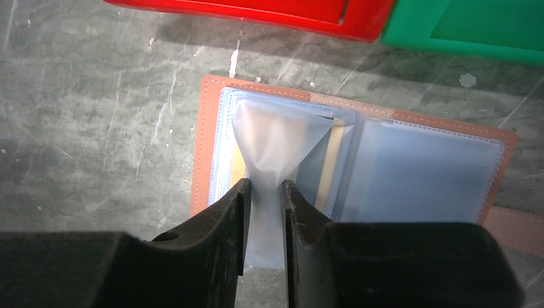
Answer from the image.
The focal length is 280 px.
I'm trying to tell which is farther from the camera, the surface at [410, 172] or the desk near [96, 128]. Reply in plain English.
The desk near [96, 128].
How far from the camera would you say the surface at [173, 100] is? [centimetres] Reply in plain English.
Its depth is about 16.0 centimetres.
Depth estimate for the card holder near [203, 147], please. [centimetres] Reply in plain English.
The card holder near [203, 147] sits about 16.4 centimetres away.
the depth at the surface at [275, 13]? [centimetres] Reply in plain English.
The surface at [275, 13] sits about 10.9 centimetres away.
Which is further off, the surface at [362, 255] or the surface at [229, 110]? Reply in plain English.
The surface at [229, 110].
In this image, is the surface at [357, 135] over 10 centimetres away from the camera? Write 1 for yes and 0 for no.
1
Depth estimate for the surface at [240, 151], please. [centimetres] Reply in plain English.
I'd say 15.3 centimetres.
